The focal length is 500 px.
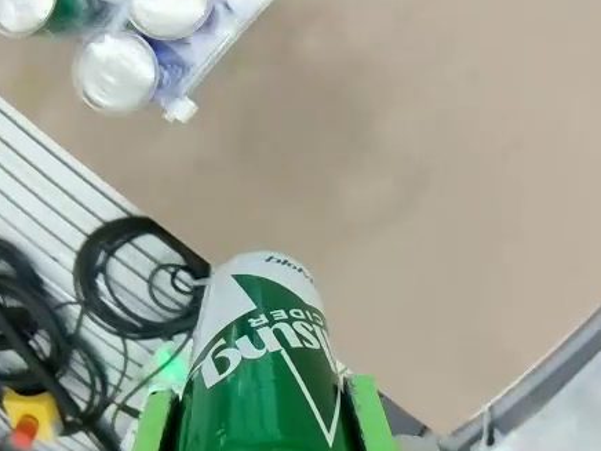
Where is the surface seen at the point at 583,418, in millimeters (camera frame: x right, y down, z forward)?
(936, 614, 1383)

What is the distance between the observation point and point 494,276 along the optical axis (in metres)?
0.488

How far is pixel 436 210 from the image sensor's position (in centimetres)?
46.2

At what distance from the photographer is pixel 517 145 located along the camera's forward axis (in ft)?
1.455

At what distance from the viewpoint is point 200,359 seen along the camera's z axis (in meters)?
0.137

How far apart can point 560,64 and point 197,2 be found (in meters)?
0.339

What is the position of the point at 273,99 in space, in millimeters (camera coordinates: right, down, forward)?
(-23, -108, 424)

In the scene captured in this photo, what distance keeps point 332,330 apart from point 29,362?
0.435 meters

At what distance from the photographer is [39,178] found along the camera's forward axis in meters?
0.581

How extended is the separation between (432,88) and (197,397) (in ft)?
1.224

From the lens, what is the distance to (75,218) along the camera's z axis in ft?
1.974

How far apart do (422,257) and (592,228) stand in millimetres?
194

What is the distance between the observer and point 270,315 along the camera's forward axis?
0.147 m

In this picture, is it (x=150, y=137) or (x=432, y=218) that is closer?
(x=150, y=137)

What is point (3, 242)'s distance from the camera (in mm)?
602

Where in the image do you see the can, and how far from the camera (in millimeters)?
(258, 400), 111 millimeters

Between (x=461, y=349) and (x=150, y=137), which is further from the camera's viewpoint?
(x=461, y=349)

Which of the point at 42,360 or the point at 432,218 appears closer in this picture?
the point at 432,218
